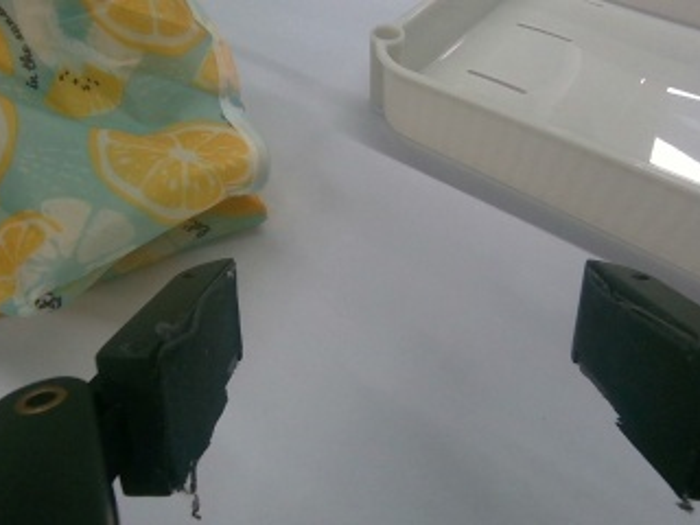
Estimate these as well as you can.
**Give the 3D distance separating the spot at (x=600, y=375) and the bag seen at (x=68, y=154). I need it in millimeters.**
165

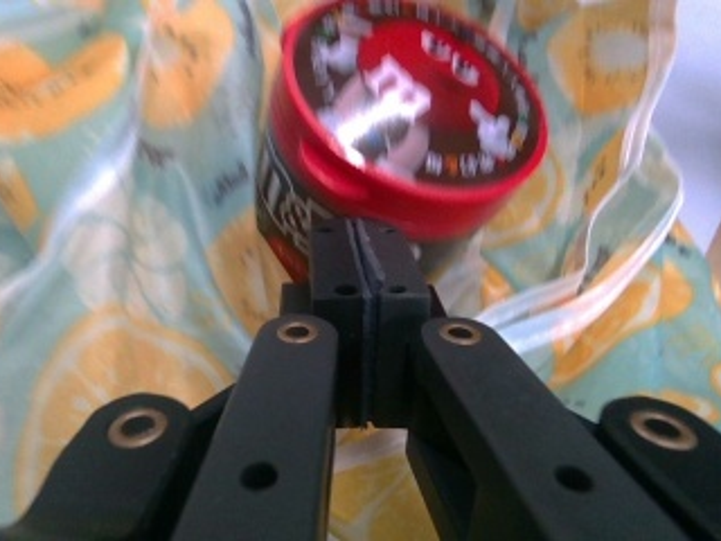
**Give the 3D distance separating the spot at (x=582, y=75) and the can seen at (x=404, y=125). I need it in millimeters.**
107

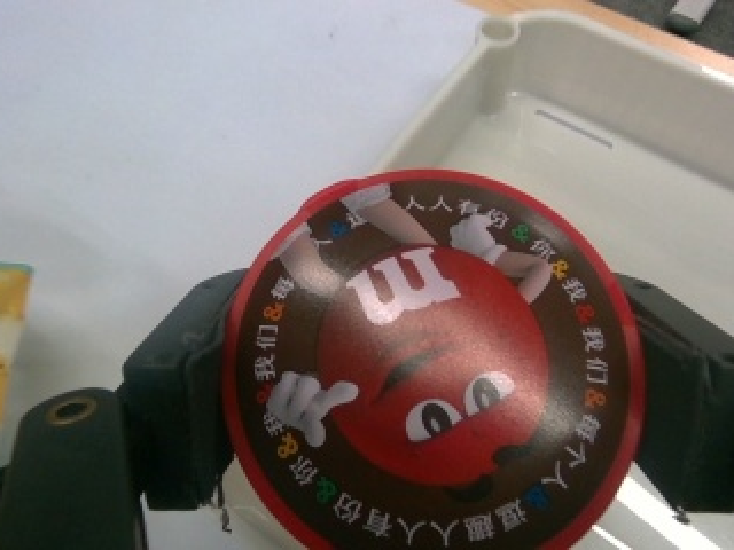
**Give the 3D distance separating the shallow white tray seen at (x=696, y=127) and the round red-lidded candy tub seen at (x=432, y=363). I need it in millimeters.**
180

